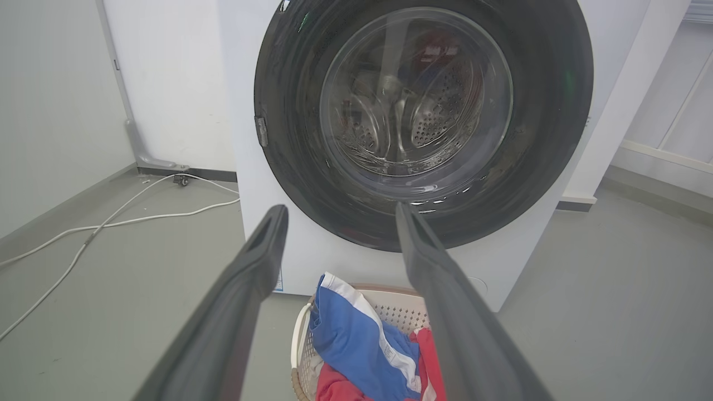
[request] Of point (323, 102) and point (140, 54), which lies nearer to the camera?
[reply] Of point (323, 102) and point (140, 54), the lower depth value goes to point (323, 102).
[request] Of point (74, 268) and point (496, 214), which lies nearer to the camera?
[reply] Of point (74, 268) and point (496, 214), the lower depth value goes to point (496, 214).
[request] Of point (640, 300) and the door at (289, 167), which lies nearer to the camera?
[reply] Of point (640, 300) and the door at (289, 167), the lower depth value goes to the door at (289, 167).
